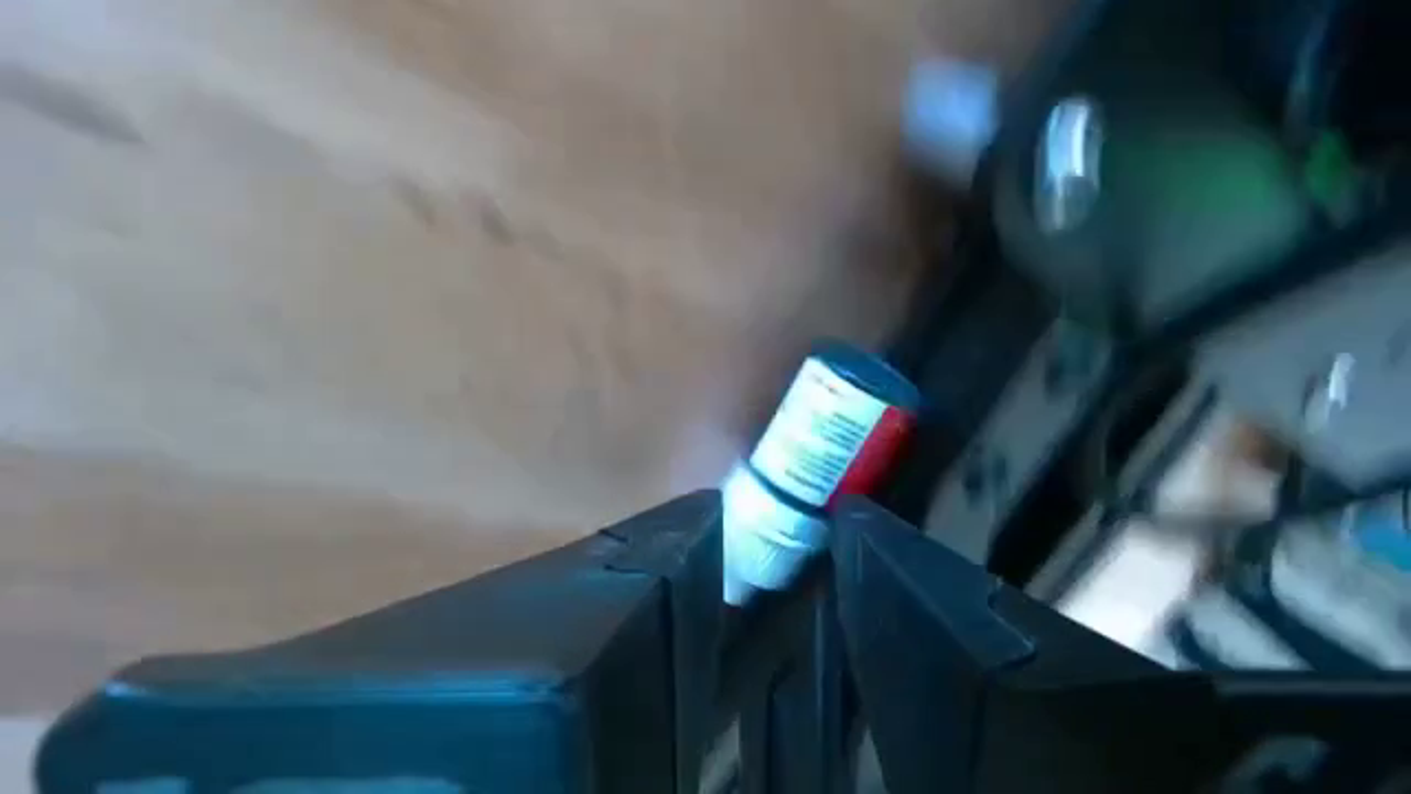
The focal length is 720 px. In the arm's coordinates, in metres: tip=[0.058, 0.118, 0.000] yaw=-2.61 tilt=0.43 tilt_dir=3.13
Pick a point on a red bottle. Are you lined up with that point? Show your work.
Red bottle: at (849, 431)
Spot straight below the gripper: (787, 519)
Offset right in the picture ≈ 0.009 m
Offset up in the picture ≈ 0.013 m
Picture right, in the arm's axes = (cos(yaw), sin(yaw)) = (cos(-2.61), sin(-2.61)) = (-0.862, -0.507)
Picture up, in the arm's axes = (-sin(yaw), cos(yaw)) = (0.507, -0.862)
Move = offset right × picture right + offset up × picture up = 0.009 × (-0.862, -0.507) + 0.013 × (0.507, -0.862) = (-0.001, -0.016) m
Target = tip + move = (0.058, 0.118) + (-0.001, -0.016) = (0.057, 0.102) m
Distance to move = √((-0.001)² + (-0.016)²) = 0.016 m
Lined up (within 0.02 m)? 0.016 < 0.02, so yes
